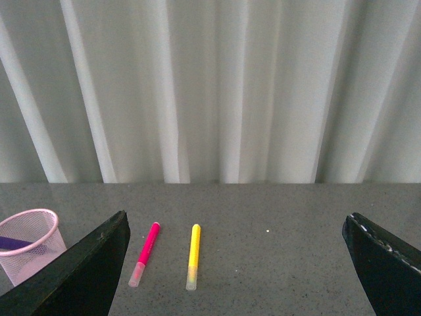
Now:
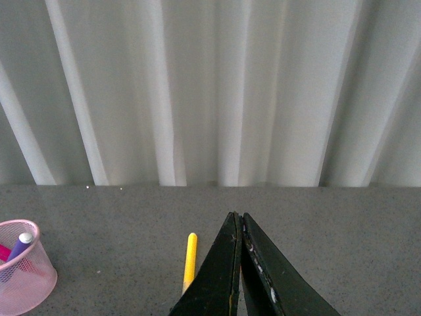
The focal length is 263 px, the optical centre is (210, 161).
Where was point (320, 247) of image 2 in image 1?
[315, 237]
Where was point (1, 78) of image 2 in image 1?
[21, 82]
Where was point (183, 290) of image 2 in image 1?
[189, 274]
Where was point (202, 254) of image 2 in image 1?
[205, 243]
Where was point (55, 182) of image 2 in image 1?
[67, 180]
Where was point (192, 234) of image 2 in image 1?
[196, 225]
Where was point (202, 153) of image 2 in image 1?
[205, 152]
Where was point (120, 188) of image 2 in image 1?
[128, 185]
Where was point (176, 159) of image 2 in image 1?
[180, 158]
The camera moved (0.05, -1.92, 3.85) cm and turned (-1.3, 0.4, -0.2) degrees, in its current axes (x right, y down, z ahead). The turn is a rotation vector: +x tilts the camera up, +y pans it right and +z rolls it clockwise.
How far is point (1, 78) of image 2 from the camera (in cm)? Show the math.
Same point in image 1: (21, 82)
Lens distortion: small
Without the rotation = (21, 82) rotated by (1.3, -0.4, 0.2) degrees = (17, 74)
Shift in x = 17 - 1 = 16 px
Pixels from centre = 17 - 210 = -193 px
Depth = (focal length * move right - pixels from centre * move ahead) / shift = (263 * 0.05 - (-193) * 3.85) / 16 = (13.15 - (-743.05)) / 16 = 756.2 / 16 = 47.3 cm
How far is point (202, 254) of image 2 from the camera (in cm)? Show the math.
Same point in image 1: (205, 243)
Lens distortion: small
Without the rotation = (205, 243) rotated by (1.3, -0.4, 0.2) degrees = (203, 236)
Shift in y = 236 - 254 = -18 px
Pixels from centre = 236 - 161 = 75 px
Depth = (focal length * move down - pixels from centre * move ahead) / shift = (263 * (-1.92) - 75 * 3.85) / (-18) = (-504.96 - 288.75) / (-18) = -793.71 / (-18) = 44.1 cm
